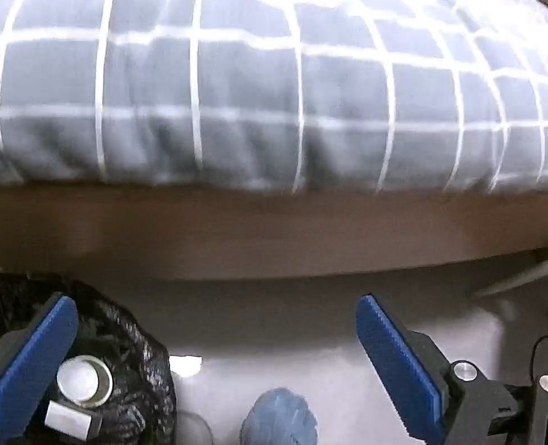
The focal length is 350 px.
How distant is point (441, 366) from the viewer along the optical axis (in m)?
0.075

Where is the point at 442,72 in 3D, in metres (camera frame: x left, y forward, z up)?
(-0.099, 0.167, 0.082)

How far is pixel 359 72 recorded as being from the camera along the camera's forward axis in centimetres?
15.4

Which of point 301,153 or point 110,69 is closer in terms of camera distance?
point 110,69

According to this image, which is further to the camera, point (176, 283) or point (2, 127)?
point (176, 283)

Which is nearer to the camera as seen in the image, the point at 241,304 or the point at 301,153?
the point at 301,153

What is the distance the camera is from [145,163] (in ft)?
0.489

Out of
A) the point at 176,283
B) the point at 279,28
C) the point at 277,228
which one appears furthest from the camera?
the point at 176,283

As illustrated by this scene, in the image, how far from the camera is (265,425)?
0.460 m

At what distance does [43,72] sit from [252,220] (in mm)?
166

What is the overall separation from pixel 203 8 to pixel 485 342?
82.0 centimetres

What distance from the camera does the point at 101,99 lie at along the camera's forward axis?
12.7 cm

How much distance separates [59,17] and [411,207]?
26.7 cm

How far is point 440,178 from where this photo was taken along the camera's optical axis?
7.30 inches

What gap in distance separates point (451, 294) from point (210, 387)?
532mm

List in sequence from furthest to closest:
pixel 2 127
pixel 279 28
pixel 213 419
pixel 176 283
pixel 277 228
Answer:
1. pixel 176 283
2. pixel 213 419
3. pixel 277 228
4. pixel 279 28
5. pixel 2 127

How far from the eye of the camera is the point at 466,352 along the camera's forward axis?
63.2cm

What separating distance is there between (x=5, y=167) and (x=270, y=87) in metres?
0.130

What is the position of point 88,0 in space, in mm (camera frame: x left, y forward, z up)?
(83, 121, 105)

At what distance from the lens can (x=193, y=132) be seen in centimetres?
14.3

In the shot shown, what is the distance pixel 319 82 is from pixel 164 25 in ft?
0.247

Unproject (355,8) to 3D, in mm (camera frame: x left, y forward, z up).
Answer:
(-52, 169, 121)

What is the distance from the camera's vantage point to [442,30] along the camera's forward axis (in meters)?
0.183
